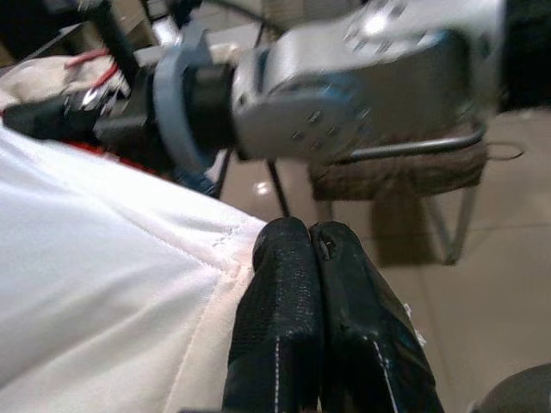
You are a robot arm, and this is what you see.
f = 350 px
> Find how much deeper pixel column 210, row 332 is than pixel column 326, row 393 in this image. Measure in cm.
2.4
> Find how much deeper pixel column 124, row 170 is than pixel column 174, row 368 in this image. Measure in cm.
6.2
> Find how much deeper pixel column 238, row 63 is than pixel column 439, row 31 in this image. Measure in cm.
4.1
